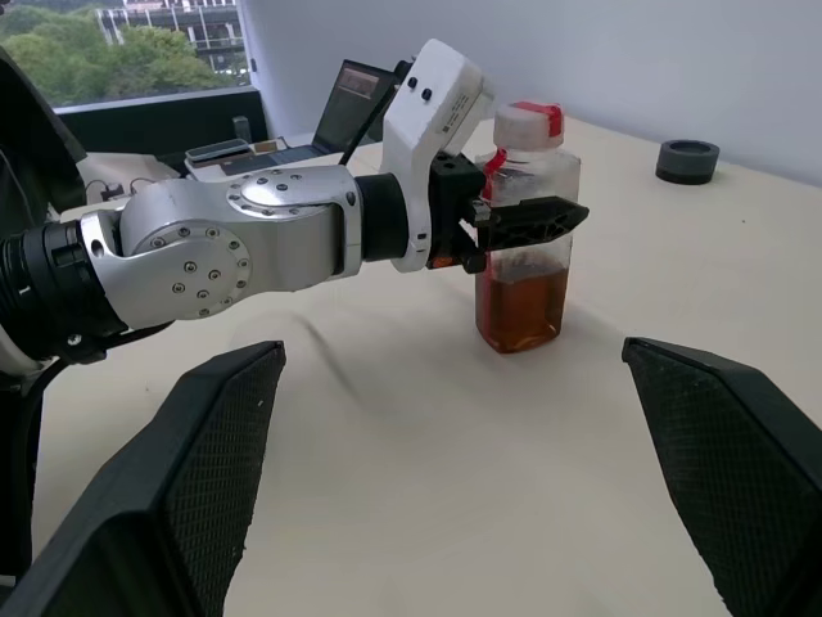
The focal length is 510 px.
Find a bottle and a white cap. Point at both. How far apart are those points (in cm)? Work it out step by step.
Bottle: at (523, 282), depth ≈ 31.8 cm
White cap: at (529, 127), depth ≈ 27.8 cm
Gap in the image plane ≈ 8.3 cm
Depth gap = 31.8 − 27.8 = 4.0 cm
Straight-line distance = √(gap in the image plane² + depth gap²) = √(8.3² + 4.0²) = 9.2 cm
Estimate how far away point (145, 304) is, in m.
0.22
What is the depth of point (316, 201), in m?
0.24
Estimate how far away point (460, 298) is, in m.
0.40
